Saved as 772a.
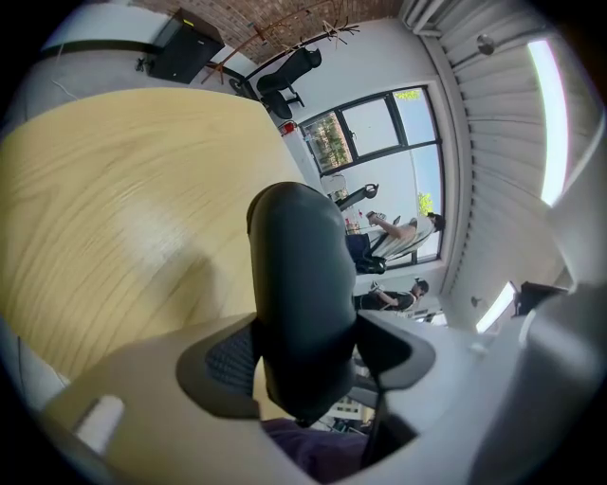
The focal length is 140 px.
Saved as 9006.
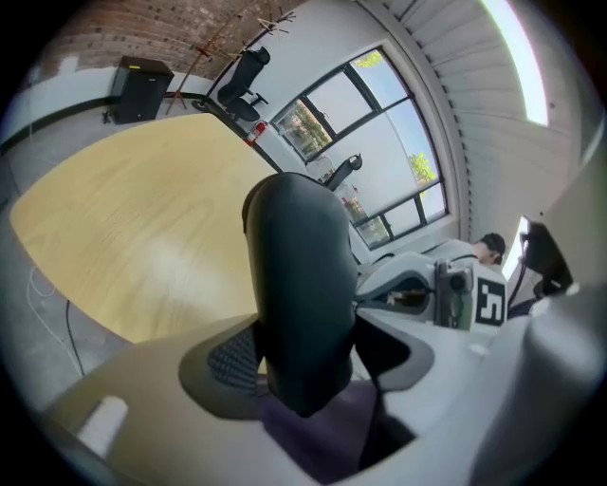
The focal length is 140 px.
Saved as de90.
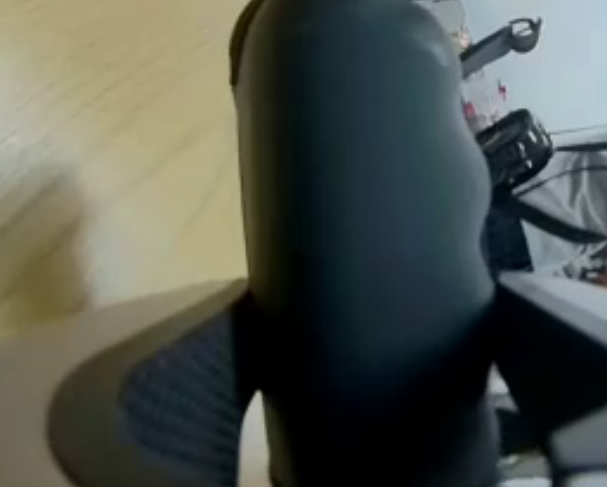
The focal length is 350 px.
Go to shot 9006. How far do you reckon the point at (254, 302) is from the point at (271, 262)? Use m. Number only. 0.159
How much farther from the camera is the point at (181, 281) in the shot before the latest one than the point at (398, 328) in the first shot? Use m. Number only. 0.063
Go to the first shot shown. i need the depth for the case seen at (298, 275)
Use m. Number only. 0.078
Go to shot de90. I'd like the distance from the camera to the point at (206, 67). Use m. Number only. 0.209
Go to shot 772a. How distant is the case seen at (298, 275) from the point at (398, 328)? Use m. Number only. 0.070
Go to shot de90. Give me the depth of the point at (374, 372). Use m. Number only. 0.086
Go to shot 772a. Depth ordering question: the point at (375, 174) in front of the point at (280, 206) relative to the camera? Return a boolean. False
